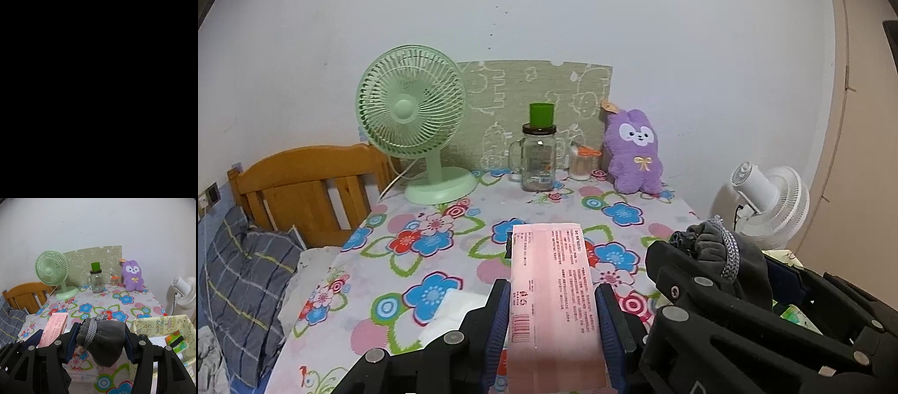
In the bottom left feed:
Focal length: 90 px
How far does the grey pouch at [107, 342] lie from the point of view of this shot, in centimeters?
8.1 cm
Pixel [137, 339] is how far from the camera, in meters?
0.079 m
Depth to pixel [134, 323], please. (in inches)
8.3 in
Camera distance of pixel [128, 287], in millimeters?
552 mm
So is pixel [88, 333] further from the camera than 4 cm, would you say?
Yes
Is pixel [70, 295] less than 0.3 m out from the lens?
No
